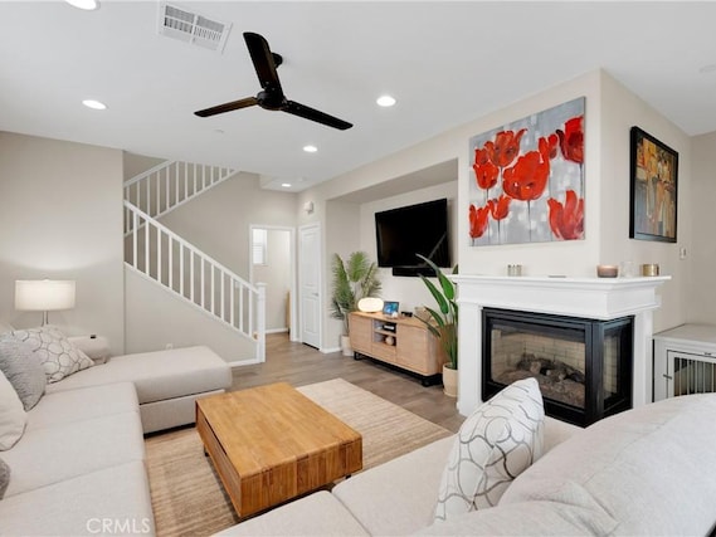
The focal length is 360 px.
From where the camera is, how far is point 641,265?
2678 millimetres

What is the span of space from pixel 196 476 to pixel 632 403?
3054mm

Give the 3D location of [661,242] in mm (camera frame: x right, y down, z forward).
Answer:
(2567, -224, 2947)

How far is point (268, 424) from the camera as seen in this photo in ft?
6.95

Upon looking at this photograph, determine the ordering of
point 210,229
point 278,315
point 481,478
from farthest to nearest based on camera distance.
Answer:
point 278,315, point 210,229, point 481,478

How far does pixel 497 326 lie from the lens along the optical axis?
2.94 m

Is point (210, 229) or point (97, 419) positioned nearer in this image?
point (97, 419)

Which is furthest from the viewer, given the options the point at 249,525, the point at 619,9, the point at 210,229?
the point at 210,229

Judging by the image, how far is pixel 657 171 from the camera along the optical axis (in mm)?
2820

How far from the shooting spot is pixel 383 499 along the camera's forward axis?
1275 mm

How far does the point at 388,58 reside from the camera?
225 centimetres

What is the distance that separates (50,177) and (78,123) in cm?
80

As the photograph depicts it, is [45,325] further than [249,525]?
Yes

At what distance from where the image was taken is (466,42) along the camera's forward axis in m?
2.07

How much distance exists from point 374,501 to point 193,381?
227cm

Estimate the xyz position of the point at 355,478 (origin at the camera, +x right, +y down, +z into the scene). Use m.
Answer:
(-0.01, 0.83, 1.42)

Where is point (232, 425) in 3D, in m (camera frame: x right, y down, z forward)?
(-0.72, 0.91, 2.12)

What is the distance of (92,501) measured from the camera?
138 centimetres

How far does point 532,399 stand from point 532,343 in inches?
73.2

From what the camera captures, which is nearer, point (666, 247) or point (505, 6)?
point (505, 6)

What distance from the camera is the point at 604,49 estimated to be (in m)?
2.09

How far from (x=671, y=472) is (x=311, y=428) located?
5.57 ft

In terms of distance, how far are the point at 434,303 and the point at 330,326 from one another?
5.87 ft
